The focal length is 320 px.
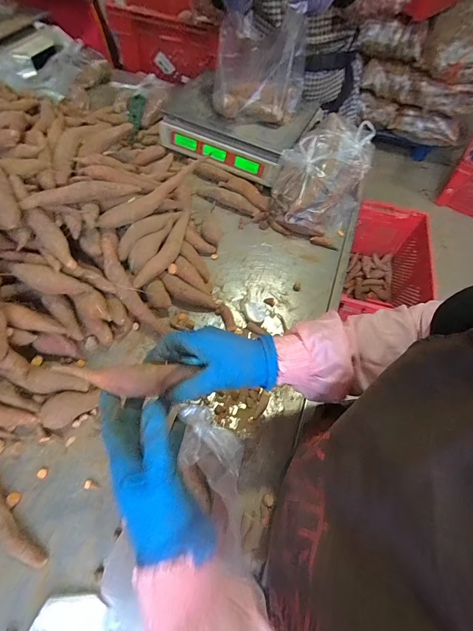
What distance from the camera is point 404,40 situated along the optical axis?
1.925 metres

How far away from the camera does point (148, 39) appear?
0.926 m

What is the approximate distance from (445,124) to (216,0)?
2051 millimetres

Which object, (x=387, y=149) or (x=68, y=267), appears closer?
(x=68, y=267)

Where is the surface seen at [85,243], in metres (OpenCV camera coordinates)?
(-0.283, -0.137, 0.585)

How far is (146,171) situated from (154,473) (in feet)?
2.345

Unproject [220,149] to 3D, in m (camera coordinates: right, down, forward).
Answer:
(-0.041, -0.413, 0.775)

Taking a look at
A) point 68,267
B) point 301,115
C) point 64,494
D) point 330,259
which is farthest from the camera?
point 301,115

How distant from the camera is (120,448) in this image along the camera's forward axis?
0.853ft

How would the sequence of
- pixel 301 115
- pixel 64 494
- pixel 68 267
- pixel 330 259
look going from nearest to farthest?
pixel 64 494, pixel 68 267, pixel 330 259, pixel 301 115

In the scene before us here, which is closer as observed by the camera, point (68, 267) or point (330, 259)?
point (68, 267)

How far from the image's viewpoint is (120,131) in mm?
663

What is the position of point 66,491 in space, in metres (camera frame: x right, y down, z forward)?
(-0.238, 0.246, 0.442)

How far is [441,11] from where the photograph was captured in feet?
6.385

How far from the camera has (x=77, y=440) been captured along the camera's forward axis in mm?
475

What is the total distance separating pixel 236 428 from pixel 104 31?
145.2 centimetres

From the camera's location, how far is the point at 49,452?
463 millimetres

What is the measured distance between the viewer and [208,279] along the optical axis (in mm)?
645

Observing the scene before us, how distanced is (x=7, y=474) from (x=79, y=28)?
1354 millimetres

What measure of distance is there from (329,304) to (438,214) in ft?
6.638

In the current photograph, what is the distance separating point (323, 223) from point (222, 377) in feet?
1.795

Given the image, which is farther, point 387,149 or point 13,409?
point 387,149

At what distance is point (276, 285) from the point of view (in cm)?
65.9
